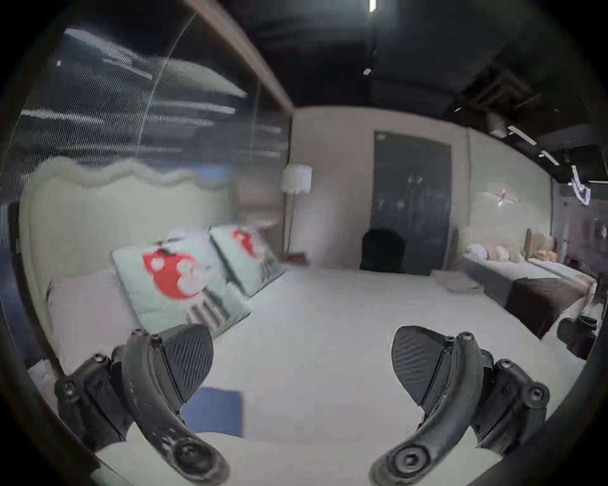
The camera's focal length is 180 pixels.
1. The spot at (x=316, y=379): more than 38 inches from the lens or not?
no
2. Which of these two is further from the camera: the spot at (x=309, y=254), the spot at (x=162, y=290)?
the spot at (x=309, y=254)
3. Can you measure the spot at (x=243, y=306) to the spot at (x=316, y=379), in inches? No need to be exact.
roughly 16 inches
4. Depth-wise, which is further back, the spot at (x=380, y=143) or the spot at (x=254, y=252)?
the spot at (x=380, y=143)
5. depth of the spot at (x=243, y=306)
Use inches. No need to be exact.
roughly 26 inches
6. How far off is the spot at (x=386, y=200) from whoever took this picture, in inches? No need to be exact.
roughly 101 inches
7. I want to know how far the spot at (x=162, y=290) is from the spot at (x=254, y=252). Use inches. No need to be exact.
roughly 23 inches
